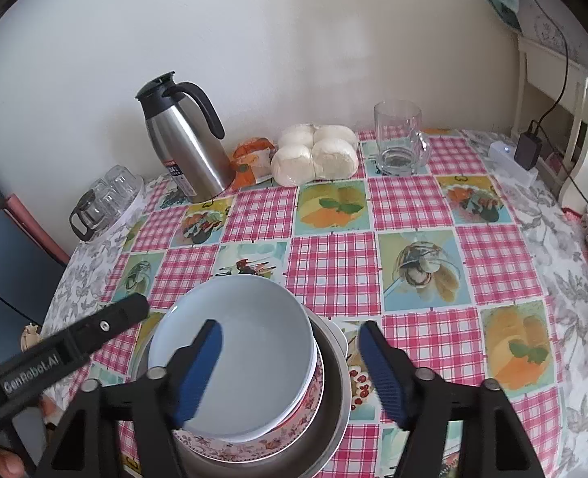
What's the depth of the pink gingham tablecloth seen at [405, 203] in this frame?
About 14.0 in from the camera.
whats closer to the camera the metal pan seen at [332, 410] or the plain pale wall seen at [284, 52]
The metal pan, I think.
the depth at the point at [227, 291]?
Somewhere near 6.9 in.
What's the depth to the white bowl seen at [231, 357]?
That's 6.0 in.
the depth at the point at [190, 302]?
6.7 in or so.
Which is farther away in this picture, the steel thermos jug seen at [186, 150] or the floral plate seen at [284, 438]?
Farther: the steel thermos jug
